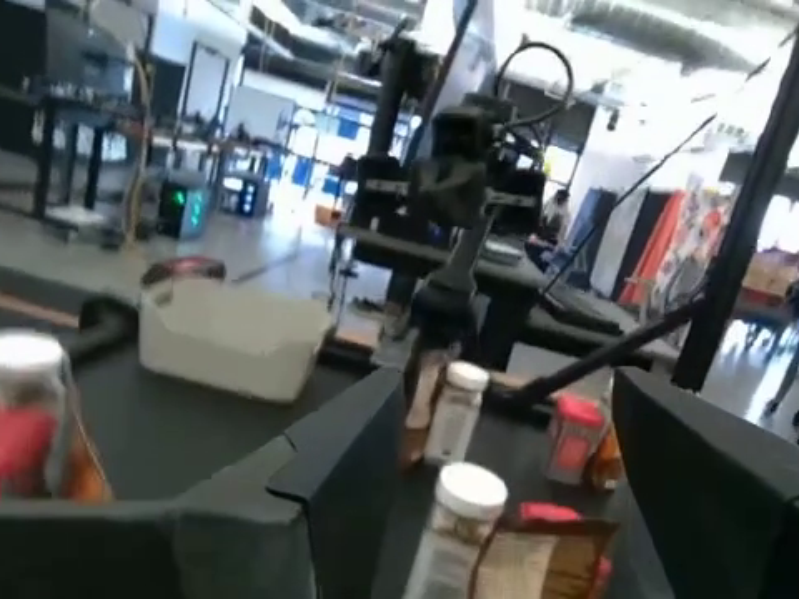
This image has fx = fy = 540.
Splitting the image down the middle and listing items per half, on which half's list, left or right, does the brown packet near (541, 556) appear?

right

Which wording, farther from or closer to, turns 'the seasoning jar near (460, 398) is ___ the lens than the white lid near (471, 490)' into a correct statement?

farther from

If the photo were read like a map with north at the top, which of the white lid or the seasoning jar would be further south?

the white lid

